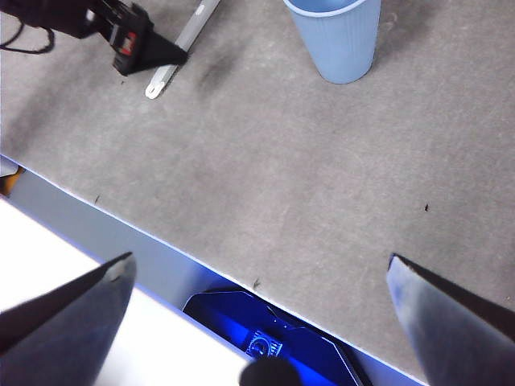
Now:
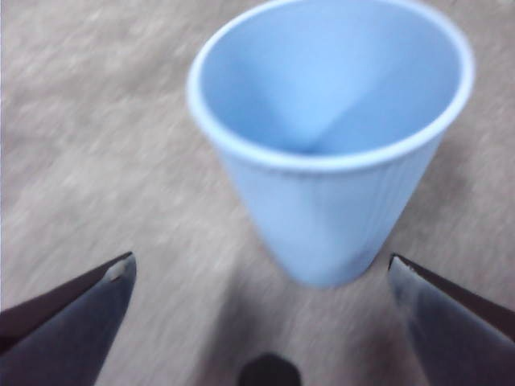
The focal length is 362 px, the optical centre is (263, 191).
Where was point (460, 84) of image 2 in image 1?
out of view
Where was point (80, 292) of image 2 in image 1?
on the gripper
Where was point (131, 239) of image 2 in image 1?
[247, 65]
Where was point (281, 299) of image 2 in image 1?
[320, 90]
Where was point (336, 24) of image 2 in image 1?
out of view
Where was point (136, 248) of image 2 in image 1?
[250, 70]
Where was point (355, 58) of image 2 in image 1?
out of view
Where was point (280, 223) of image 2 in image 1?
[315, 42]
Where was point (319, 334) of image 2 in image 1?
[336, 103]
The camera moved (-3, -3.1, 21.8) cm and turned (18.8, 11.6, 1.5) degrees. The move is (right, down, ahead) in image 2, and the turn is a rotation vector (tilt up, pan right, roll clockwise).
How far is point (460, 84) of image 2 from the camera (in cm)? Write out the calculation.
Same point in image 1: out of view, so can't triangulate
Depth by eye ≈ 9.6 cm
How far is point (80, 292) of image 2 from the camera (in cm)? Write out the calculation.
Same point in image 1: it moves with the camera, so can't triangulate
Depth by eye ≈ 9.7 cm
